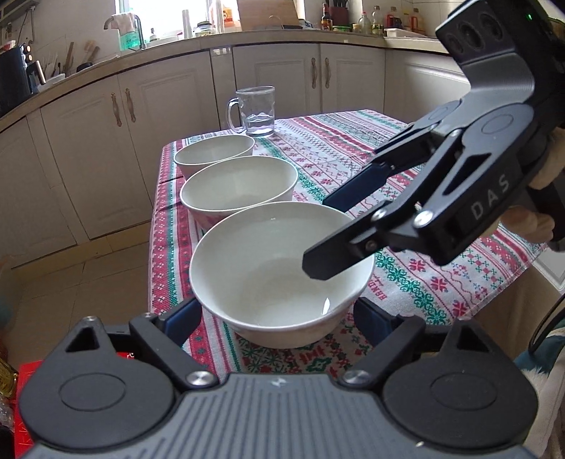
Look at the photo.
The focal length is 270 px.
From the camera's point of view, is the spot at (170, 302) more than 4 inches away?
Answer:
Yep.
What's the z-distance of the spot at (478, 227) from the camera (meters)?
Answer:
~0.064 meters.
